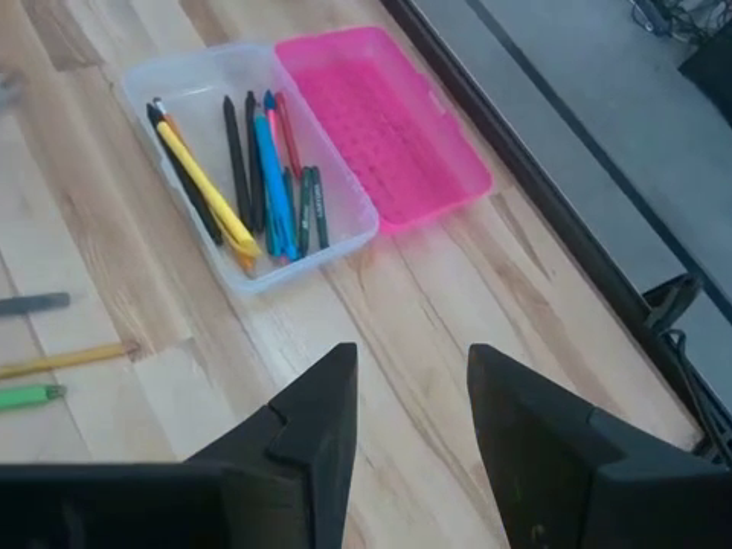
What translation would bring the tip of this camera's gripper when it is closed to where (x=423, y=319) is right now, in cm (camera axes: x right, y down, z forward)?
(3.7, 1.9, 31.0)

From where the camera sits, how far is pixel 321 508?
2.64 inches

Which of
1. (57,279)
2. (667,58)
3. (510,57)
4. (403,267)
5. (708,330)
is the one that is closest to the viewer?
(57,279)

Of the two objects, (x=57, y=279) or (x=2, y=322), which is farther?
(x=57, y=279)

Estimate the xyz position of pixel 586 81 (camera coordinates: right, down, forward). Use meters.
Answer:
(0.934, -0.817, 2.100)

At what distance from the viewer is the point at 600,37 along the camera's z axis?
2.281m

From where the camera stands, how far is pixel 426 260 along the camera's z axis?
1.466 ft

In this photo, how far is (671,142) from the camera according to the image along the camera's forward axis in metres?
2.079

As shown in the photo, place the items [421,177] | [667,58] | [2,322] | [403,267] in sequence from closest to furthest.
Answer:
1. [2,322]
2. [403,267]
3. [421,177]
4. [667,58]

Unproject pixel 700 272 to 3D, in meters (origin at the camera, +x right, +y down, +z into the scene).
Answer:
(1.214, -0.008, 1.789)

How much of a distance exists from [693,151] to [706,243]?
472 millimetres

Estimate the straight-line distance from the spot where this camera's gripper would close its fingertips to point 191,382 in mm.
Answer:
275

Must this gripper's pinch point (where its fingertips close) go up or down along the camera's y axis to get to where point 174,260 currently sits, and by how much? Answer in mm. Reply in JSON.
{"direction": "up", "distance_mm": 30}

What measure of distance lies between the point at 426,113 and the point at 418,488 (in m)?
0.350

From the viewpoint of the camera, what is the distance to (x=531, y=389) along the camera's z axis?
81mm

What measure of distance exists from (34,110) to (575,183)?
1759mm

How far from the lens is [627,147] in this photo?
1983 mm

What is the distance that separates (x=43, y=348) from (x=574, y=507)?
356 millimetres

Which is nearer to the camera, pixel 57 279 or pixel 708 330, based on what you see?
pixel 57 279

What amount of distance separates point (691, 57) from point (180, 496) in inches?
113.94

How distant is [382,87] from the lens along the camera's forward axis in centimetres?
51.6

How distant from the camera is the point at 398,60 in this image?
0.515 meters

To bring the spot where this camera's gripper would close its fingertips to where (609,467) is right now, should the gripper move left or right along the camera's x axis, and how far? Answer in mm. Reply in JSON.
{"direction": "right", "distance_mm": 18}

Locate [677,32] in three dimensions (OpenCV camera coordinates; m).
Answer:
(1.525, -1.181, 2.415)

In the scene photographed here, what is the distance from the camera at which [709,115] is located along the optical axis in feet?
7.368

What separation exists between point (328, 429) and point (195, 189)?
0.362 meters

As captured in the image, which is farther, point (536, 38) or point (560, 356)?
point (536, 38)
